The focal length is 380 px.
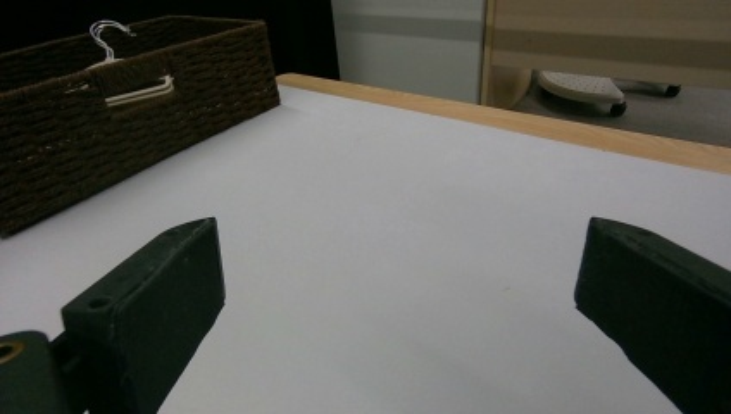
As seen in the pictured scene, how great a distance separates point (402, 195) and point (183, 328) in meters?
0.293

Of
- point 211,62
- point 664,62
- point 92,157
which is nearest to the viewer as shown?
point 92,157

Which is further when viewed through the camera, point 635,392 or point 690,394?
point 635,392

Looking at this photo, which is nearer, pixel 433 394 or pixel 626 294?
pixel 626 294

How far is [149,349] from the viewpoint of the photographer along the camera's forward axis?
0.064 meters

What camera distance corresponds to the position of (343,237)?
0.318 meters

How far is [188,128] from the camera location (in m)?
0.479

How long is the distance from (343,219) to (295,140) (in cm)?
18.1

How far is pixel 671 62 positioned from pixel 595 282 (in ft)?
4.651

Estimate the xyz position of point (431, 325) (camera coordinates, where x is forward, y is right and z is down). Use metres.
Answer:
(0.242, 0.043, 0.077)

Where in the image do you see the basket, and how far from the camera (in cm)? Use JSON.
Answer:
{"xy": [130, 121], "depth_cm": 42.2}

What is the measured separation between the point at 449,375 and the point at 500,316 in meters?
0.054

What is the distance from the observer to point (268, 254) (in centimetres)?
31.1

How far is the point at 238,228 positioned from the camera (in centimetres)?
34.4

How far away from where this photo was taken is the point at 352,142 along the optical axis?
45.1 centimetres

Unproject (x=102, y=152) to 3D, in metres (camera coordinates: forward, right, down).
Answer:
(0.410, -0.289, -0.059)

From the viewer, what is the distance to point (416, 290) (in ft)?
0.869

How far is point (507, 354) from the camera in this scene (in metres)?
0.220

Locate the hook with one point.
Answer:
[109,54]
